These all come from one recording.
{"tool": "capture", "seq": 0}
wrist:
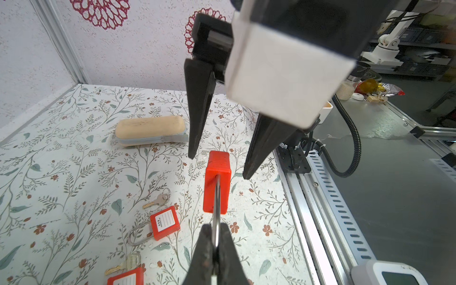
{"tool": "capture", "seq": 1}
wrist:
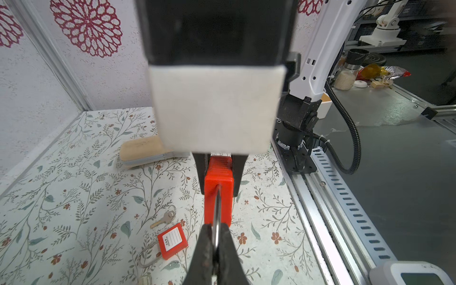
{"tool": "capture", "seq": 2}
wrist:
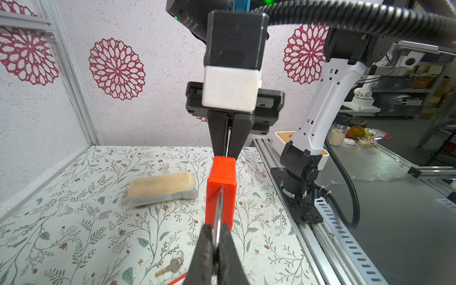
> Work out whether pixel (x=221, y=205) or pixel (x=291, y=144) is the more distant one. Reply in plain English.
Pixel (x=291, y=144) sits farther back.
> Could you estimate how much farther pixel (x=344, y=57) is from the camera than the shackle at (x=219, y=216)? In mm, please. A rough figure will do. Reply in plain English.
About 224 mm.
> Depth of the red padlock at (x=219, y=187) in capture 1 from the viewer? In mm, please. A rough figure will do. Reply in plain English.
About 108 mm.
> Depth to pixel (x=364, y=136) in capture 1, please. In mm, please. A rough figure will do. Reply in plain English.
Looks like 462 mm.
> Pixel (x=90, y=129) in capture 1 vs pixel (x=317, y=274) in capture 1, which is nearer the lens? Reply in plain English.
Pixel (x=317, y=274) in capture 1 sits closer.
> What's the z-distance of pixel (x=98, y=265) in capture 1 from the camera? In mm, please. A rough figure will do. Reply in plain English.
Close to 287 mm.
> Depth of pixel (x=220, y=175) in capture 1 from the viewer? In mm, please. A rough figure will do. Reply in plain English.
Approximately 114 mm.
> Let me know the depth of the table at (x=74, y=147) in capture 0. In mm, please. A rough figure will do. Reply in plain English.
Looks like 414 mm.
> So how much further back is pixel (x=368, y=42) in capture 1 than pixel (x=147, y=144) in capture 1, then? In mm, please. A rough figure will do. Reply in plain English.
Roughly 521 mm.
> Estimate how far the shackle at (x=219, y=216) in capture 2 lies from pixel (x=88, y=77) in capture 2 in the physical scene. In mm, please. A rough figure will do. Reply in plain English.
Close to 774 mm.
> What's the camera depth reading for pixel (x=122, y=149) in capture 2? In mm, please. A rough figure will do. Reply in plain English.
Its depth is about 663 mm.
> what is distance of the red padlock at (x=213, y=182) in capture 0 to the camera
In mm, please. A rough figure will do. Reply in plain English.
Looks like 124 mm.
